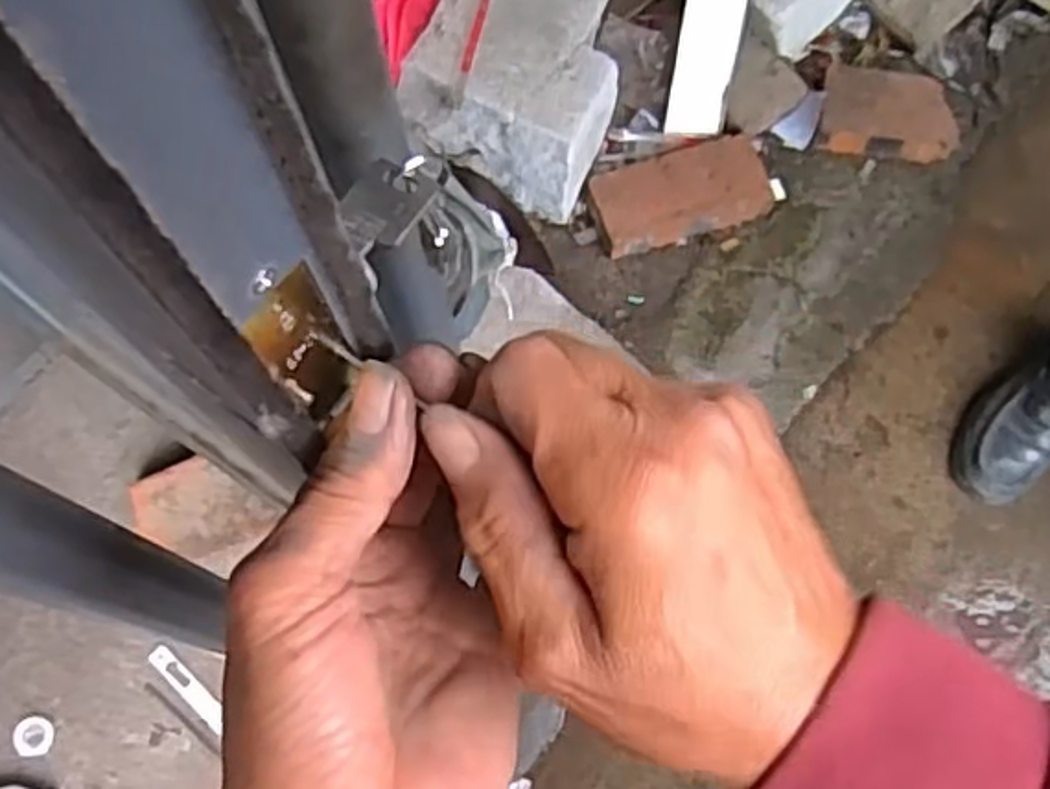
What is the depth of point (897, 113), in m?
1.30
